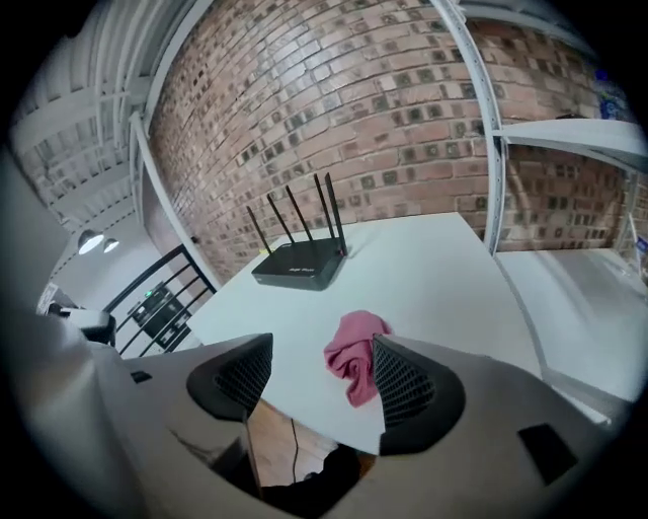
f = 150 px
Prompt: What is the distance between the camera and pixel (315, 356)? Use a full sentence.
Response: The depth of pixel (315, 356) is 21.3 centimetres.

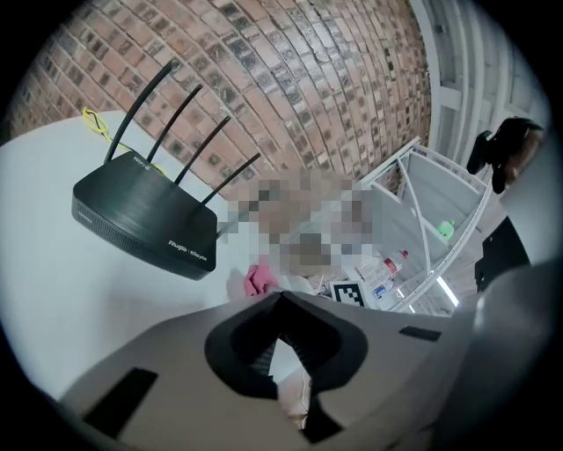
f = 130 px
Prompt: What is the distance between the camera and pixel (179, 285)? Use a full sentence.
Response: The depth of pixel (179, 285) is 18.0 centimetres.

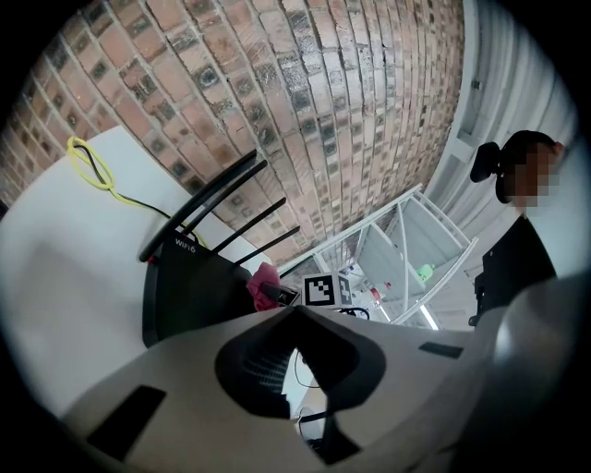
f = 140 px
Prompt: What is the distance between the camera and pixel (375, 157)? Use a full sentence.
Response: The depth of pixel (375, 157) is 54.3 centimetres.

